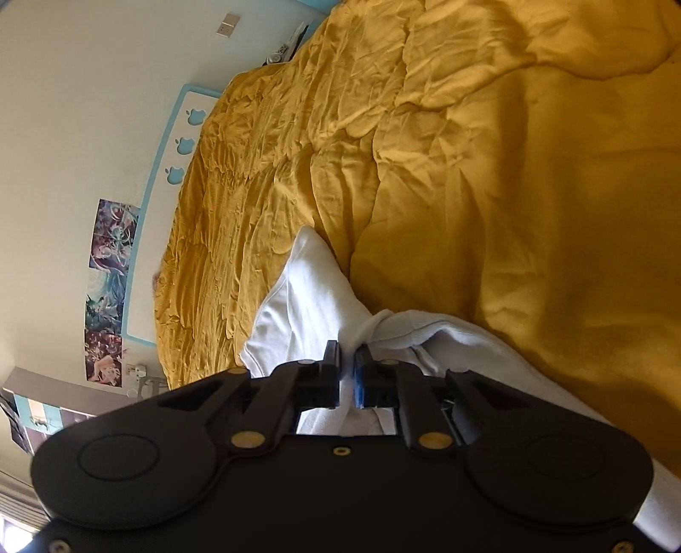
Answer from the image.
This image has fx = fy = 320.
In camera coordinates, point (105, 83) has a depth of one thousand one hundred fifty-seven millimetres.
Looking through the camera, the blue-edged headboard panel at (170, 170) is about one thousand four hundred eighty-six millimetres away.
For point (459, 356) versus the yellow quilt at (468, 170), closer to the camera is point (459, 356).
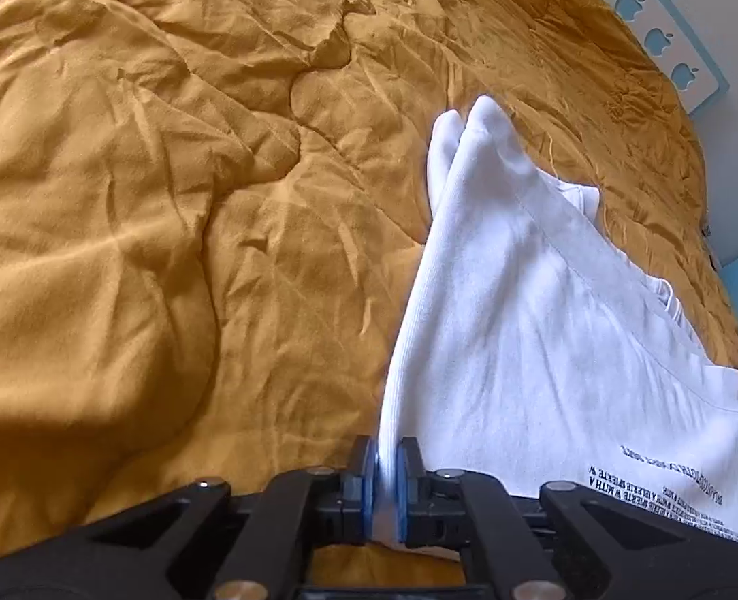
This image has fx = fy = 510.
In camera coordinates, the mustard-yellow quilt at (71, 187) has a depth of one hundred thirty millimetres.
Looking through the camera, point (187, 437) is about one hundred nineteen millimetres away.
For the white T-shirt at (540, 351) versus point (266, 432), closer to the camera is point (266, 432).
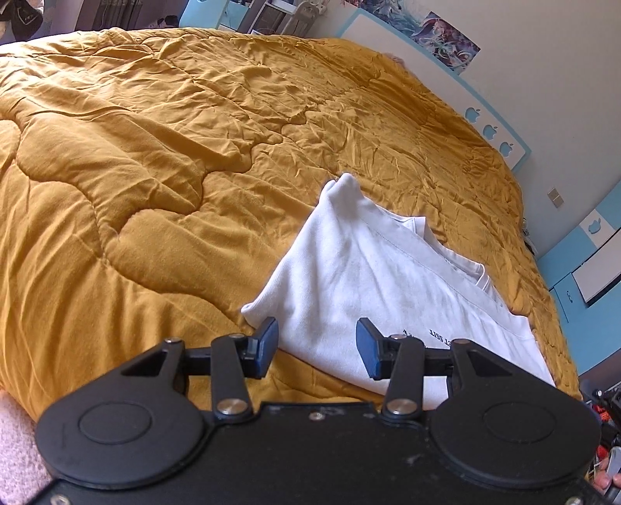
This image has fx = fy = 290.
In camera coordinates, the white headboard at (427, 78) has a depth of one thousand five hundred fifty-eight millimetres.
Looking through the camera, point (564, 241) is about one thousand seven hundred fifty-nine millimetres away.
For the mustard-yellow quilt at (155, 155) versus point (438, 168), closer to the camera is the mustard-yellow quilt at (155, 155).
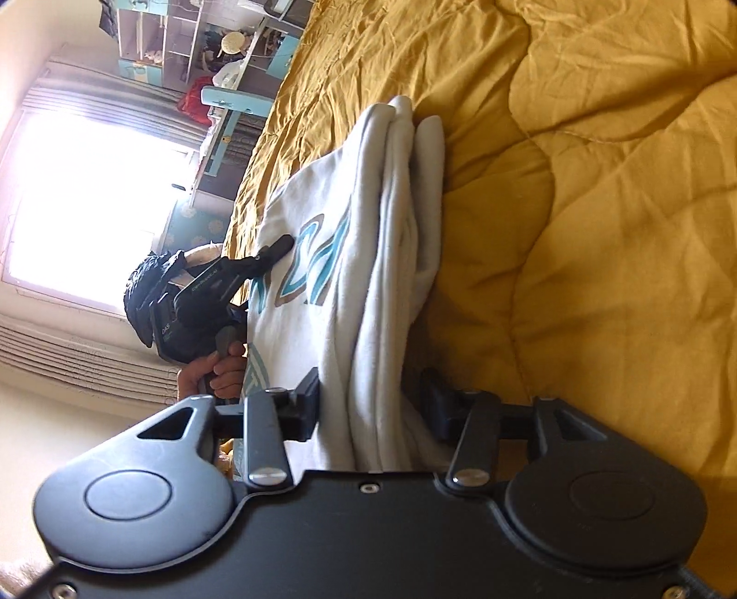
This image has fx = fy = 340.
In camera coordinates, the quilt at (599, 231) has a depth of one hundred one millimetres.
Looking through the camera, point (628, 123) is about ninety-two millimetres away.
